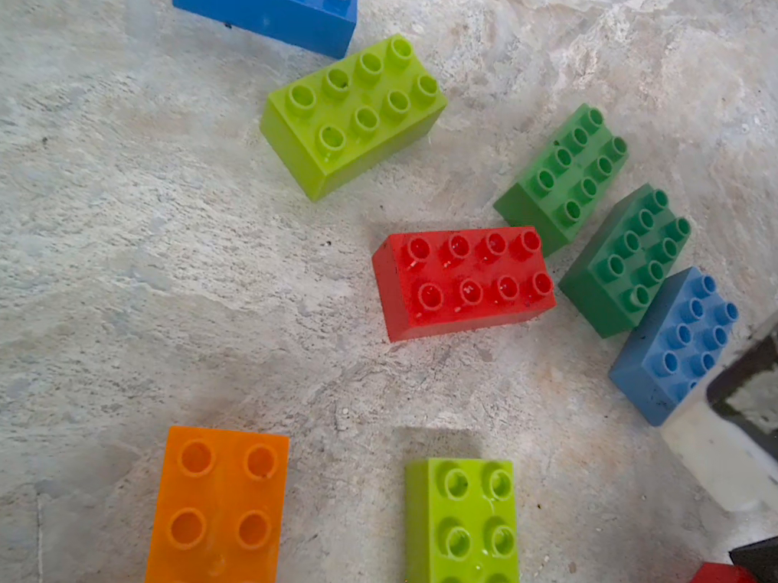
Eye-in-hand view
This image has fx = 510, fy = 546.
If I tell you to grab whichever is farther left in the image, which do you take, the lighter green brick @ (361, 107) or the dark green brick @ (622, 266)?
the lighter green brick

Which way should the orange brick @ (223, 477) slide to reach the nearer side edge of the photo, right or left?
left

To push the dark green brick @ (622, 266) off the nearer of the photo's left and right edges, which side of it do I poke, right or left?
left

To give the orange brick @ (223, 477) more sideways clearance from the lighter green brick @ (361, 107), which way should the orange brick @ (223, 477) be slid in the image, right or left?
left

Suppose someone insists the dark green brick @ (622, 266) is not farther from the camera than the orange brick @ (223, 477). Are they right or wrong?
wrong

With only the camera's flash as light, would the dark green brick @ (622, 266) receive less flash light than the orange brick @ (223, 477)?
yes

